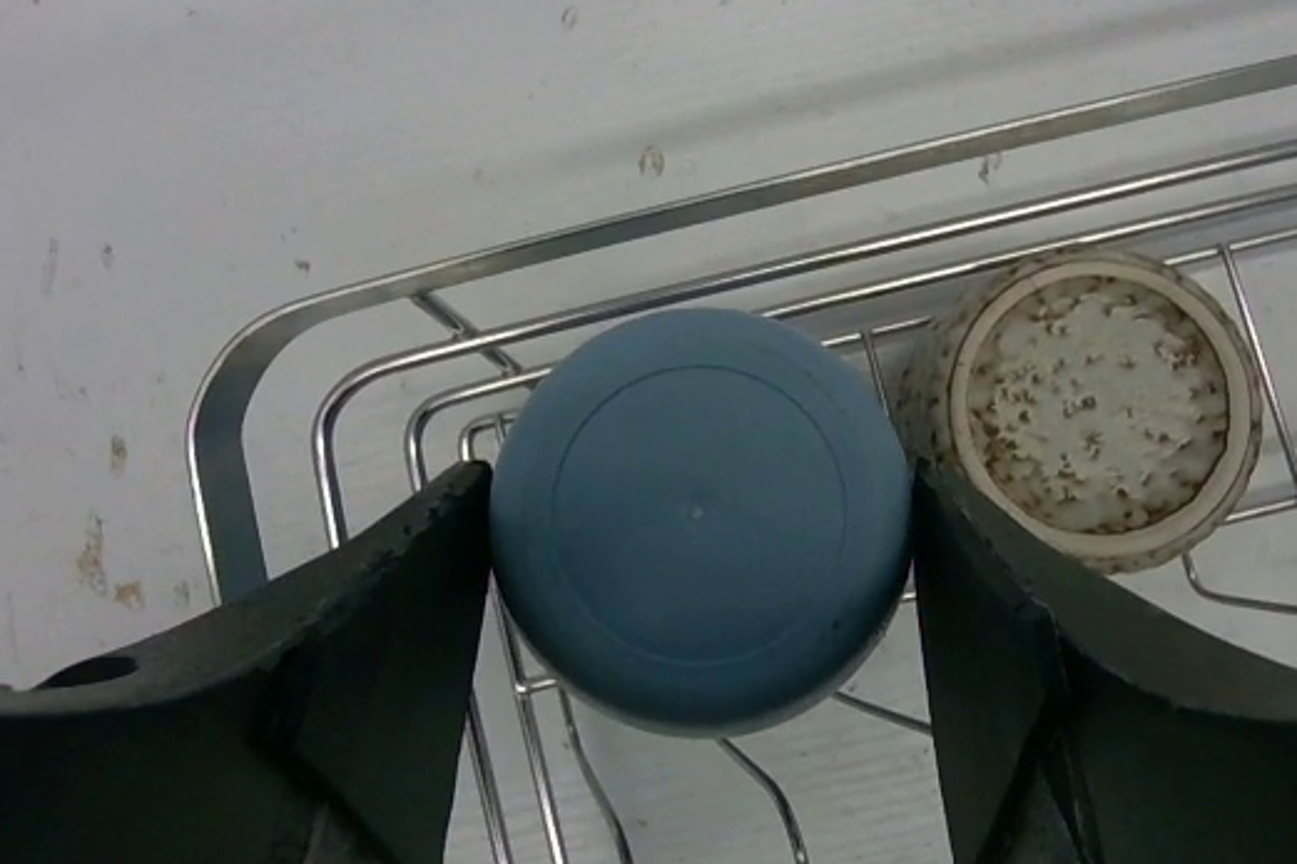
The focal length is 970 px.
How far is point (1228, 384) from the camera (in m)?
0.19
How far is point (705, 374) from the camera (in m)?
0.13
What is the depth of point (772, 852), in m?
0.25
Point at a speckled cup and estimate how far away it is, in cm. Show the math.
Pixel: (1084, 387)
Endpoints: (957, 307), (1241, 492)
Apparent span = sqrt((1241 - 957)**2 + (492 - 307)**2) = 339 px
Real span ~ 6.5 cm
Distance from the camera = focal length * real span / apparent span = 970 * 6.5 / 339 = 18.6 cm
